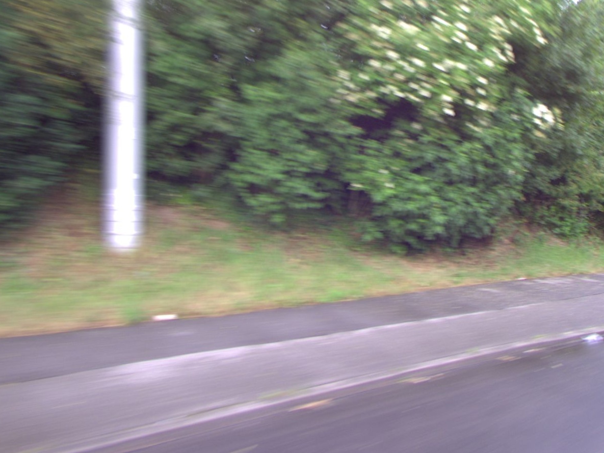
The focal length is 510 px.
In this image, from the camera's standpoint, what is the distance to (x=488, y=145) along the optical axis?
8289 mm

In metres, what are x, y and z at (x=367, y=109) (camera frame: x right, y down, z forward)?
(1.06, -1.80, 7.99)

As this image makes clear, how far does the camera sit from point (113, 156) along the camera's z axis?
712 cm

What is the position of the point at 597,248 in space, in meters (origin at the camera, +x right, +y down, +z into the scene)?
(7.29, 0.53, 12.21)

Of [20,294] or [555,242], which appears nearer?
[20,294]

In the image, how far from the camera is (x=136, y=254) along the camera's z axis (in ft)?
23.2

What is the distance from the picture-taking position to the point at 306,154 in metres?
7.51

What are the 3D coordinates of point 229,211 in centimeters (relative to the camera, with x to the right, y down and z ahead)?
(-120, -24, 844)

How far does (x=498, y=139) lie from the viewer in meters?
8.68

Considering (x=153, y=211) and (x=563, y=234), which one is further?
(x=563, y=234)

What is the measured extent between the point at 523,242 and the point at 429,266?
3.37 metres

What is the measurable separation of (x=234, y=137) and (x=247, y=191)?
4.54 ft

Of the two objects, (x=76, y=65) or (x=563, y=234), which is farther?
(x=563, y=234)

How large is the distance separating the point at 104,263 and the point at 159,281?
76 centimetres

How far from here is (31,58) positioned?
611 cm

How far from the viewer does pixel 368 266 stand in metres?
8.23

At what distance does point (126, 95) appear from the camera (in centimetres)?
706

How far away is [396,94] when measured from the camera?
24.9 feet

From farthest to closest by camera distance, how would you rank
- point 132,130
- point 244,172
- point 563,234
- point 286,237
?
point 563,234 > point 286,237 > point 244,172 > point 132,130

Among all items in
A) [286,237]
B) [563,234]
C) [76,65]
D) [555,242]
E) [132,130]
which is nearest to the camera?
[76,65]

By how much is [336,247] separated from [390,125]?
2333 mm

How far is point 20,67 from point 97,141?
1937mm

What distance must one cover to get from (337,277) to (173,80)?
12.3 ft
